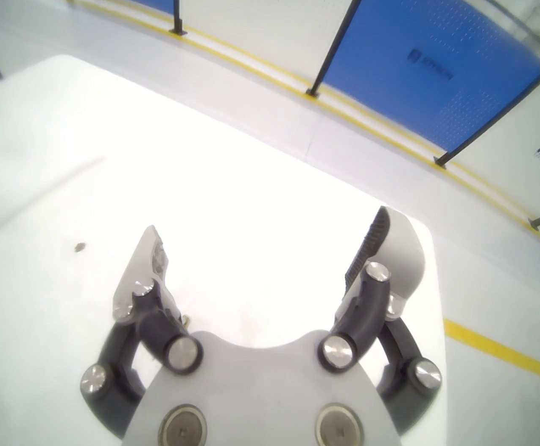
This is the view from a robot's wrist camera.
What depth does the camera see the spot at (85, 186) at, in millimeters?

299

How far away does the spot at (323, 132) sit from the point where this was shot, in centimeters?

166.6

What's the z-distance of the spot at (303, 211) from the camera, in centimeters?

40.0

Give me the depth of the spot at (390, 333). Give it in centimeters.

8.0

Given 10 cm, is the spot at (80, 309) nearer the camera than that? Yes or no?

No.

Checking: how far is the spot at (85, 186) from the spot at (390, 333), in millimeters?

411

